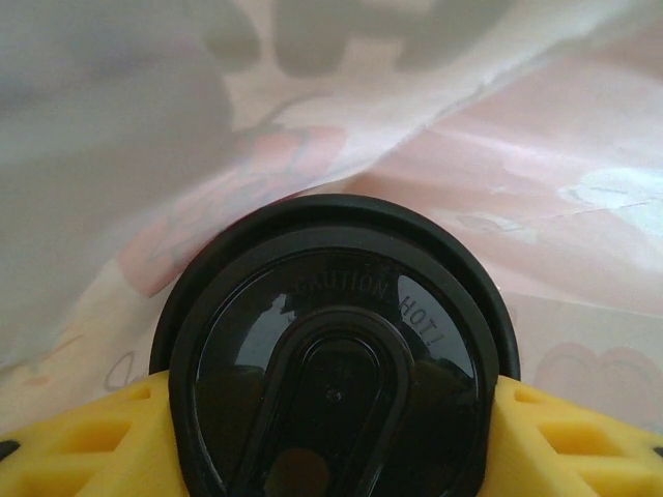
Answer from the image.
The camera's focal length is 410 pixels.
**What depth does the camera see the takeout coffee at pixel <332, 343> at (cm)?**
8.3 cm.

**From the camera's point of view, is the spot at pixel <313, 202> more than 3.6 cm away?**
Yep.

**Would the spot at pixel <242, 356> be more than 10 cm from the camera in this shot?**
Nope.

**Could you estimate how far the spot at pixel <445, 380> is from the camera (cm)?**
8.2 cm.

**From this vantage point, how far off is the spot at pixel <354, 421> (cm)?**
8.2 cm.

